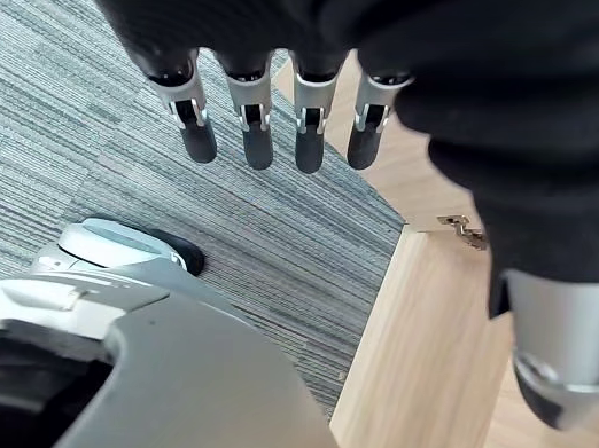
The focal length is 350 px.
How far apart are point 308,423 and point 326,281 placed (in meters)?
0.567

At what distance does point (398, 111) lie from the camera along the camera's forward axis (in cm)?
6.5

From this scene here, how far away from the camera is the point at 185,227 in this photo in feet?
1.919

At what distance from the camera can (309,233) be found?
681 millimetres

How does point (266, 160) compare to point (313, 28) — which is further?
point (266, 160)

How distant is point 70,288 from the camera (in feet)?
0.424

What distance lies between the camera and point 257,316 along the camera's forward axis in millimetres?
632

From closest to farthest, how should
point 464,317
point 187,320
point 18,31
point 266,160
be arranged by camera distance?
point 187,320 → point 266,160 → point 18,31 → point 464,317

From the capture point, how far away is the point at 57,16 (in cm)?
51.7

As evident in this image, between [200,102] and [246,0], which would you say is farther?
[200,102]

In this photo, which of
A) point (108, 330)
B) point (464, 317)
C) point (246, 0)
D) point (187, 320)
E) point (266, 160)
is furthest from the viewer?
point (464, 317)

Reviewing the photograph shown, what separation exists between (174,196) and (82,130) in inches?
6.41

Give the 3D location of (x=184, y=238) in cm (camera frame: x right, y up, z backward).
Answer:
(-19.2, -2.5, -58.4)

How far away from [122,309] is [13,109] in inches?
21.15

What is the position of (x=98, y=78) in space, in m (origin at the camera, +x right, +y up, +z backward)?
(-0.308, 0.223, -0.537)

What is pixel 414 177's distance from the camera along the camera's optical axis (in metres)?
0.579

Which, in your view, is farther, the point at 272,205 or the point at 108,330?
the point at 272,205

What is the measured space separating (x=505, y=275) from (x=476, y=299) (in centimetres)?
78.0

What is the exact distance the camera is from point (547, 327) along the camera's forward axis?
0.080 metres

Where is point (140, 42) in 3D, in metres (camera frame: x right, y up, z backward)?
(-0.031, 0.035, -0.069)

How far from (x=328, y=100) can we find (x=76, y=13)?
0.583m

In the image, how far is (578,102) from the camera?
0.131 feet

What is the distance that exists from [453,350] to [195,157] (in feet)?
2.450
